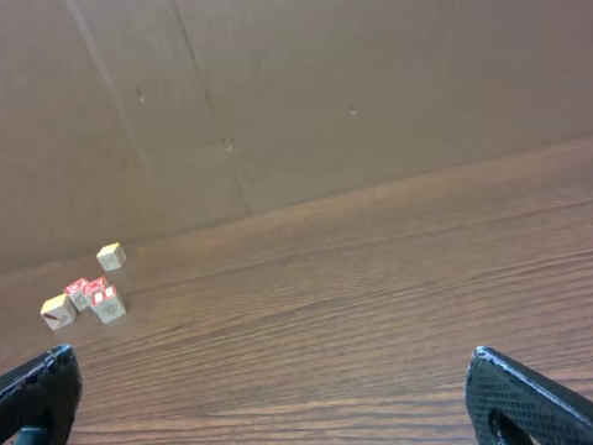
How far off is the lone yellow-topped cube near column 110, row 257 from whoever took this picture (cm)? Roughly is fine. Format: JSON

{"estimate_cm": 60}

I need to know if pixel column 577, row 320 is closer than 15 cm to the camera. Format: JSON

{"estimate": false}

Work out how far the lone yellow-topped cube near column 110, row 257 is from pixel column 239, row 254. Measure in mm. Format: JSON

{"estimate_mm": 216}

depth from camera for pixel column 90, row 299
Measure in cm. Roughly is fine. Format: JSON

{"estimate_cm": 50}

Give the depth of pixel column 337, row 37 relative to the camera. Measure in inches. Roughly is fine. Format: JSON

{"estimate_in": 21}

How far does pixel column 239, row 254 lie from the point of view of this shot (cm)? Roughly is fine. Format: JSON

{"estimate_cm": 55}

